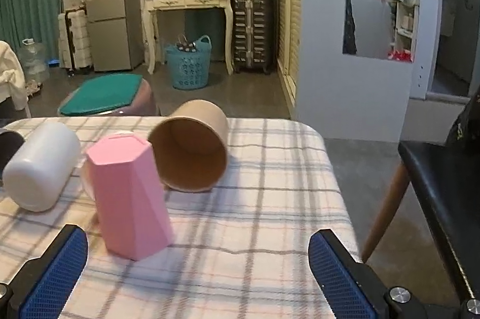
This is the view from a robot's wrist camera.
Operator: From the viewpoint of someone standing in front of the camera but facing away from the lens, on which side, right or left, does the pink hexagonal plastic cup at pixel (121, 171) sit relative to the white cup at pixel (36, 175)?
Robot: right
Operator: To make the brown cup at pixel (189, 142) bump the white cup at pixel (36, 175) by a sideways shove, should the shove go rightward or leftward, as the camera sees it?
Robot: leftward
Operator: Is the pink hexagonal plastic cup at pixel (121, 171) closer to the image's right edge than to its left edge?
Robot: no
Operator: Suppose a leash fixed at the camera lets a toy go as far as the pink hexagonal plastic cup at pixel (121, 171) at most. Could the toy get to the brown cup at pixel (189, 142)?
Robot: no
